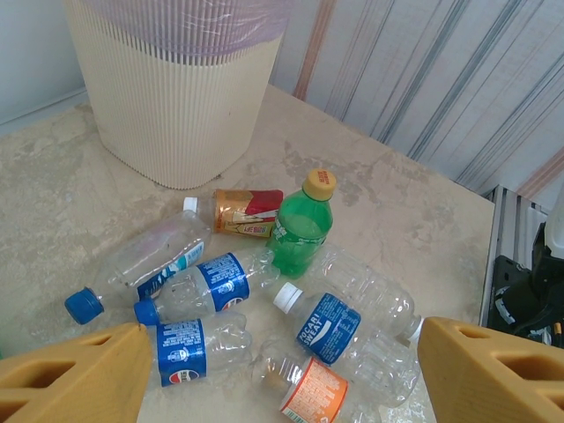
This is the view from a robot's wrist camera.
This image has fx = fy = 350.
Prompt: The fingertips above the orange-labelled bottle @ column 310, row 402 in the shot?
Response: yes

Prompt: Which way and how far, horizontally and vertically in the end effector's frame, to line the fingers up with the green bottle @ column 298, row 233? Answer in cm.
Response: 1.8 cm right and 11.3 cm down

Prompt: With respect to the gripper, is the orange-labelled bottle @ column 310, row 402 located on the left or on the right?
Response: right

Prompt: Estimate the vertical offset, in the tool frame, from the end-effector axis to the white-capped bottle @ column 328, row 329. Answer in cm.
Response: 18.9 cm down

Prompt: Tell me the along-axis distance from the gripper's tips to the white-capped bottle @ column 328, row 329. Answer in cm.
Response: about 18.9 cm

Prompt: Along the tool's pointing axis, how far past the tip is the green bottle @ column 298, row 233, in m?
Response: about 0.250 m

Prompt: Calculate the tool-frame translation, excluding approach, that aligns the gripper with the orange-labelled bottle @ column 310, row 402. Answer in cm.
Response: 2.7 cm right and 21.4 cm down

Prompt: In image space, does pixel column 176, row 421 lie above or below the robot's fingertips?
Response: below

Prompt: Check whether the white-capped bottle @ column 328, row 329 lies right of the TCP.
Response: yes

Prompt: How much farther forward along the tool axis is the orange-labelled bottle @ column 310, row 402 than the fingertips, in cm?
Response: about 12.7 cm

